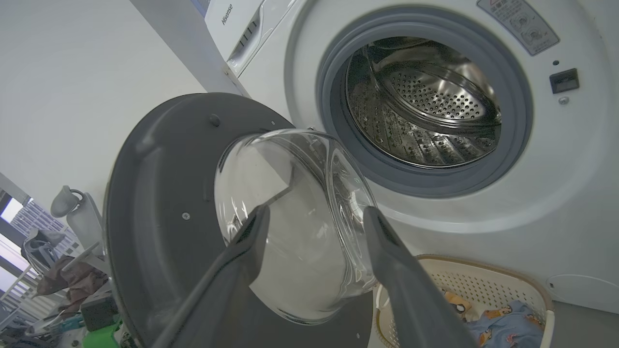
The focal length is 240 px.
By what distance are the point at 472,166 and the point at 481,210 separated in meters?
0.083

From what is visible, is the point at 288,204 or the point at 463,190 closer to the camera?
the point at 288,204

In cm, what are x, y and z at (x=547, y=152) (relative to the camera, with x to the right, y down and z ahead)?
(28.7, -2.3, 27.4)

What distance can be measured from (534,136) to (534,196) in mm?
103

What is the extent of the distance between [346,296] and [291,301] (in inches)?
3.03

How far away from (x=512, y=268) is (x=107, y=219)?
1.971 ft

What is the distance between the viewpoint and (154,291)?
0.176 metres

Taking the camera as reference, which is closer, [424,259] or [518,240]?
[518,240]

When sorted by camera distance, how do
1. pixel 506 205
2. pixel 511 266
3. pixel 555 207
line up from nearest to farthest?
1. pixel 555 207
2. pixel 506 205
3. pixel 511 266

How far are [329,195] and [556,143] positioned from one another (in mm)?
267

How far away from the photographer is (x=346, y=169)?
33.7cm

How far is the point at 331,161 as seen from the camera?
1.047 ft

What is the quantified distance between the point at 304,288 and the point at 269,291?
42mm

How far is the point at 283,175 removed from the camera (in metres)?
0.274

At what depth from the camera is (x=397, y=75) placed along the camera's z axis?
0.657 m

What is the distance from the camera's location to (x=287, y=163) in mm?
282

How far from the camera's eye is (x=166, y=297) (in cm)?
17.5

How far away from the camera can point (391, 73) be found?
659 millimetres

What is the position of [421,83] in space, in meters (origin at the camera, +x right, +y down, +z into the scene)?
(0.310, -0.240, 0.643)

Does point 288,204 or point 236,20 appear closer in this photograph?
point 288,204

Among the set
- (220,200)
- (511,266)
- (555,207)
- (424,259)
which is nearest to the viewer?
(220,200)

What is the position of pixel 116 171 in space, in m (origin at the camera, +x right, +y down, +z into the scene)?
(-0.160, -0.001, 0.198)

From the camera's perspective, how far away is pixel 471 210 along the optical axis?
41.6 cm
